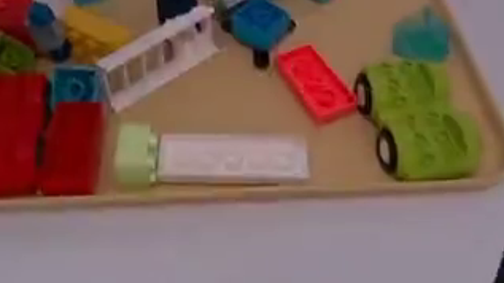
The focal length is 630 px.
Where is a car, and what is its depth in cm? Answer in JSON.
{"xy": [434, 142], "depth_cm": 39.9}
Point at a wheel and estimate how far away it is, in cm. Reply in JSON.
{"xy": [385, 142], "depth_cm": 40.6}
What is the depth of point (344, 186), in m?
0.394
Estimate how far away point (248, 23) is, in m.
0.480
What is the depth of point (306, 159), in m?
0.402
